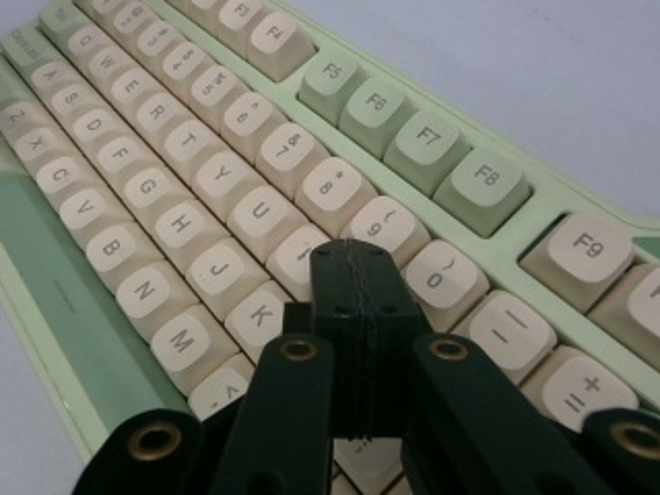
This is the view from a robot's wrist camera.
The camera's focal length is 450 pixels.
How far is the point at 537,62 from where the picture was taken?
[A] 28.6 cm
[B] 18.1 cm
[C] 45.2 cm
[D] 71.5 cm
B

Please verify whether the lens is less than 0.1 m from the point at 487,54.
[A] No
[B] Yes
A

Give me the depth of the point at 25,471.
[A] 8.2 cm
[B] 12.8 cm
B

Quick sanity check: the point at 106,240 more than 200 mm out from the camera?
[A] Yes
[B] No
B

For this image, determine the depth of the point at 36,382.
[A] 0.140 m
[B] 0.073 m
A

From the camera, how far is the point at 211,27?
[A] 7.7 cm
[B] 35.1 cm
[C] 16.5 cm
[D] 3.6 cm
C

